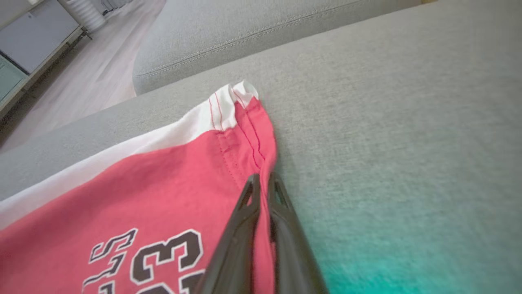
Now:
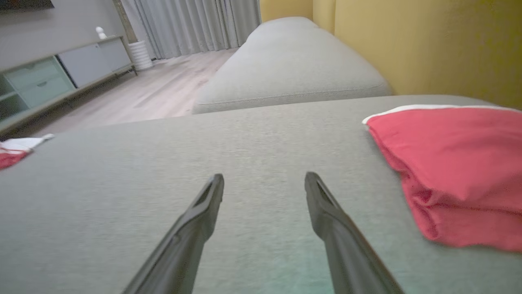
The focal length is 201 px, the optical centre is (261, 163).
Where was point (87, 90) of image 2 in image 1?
[45, 72]
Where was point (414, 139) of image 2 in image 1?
out of view
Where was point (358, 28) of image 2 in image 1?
out of view
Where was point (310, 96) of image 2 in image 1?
[293, 26]
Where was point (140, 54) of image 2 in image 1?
[85, 11]
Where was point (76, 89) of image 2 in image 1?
[28, 76]
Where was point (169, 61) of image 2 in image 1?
[122, 11]
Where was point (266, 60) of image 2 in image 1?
out of view
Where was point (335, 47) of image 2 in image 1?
out of view
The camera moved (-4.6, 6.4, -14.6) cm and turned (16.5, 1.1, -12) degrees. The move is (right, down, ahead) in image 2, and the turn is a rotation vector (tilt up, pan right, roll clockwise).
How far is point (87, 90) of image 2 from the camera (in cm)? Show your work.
Match in image 1: (45, 72)
Lens distortion: too large to triangulate
Depth ≈ 244.7 cm
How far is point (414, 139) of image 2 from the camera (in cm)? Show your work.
Match in image 1: out of view, so can't triangulate
Depth ≈ 18.6 cm
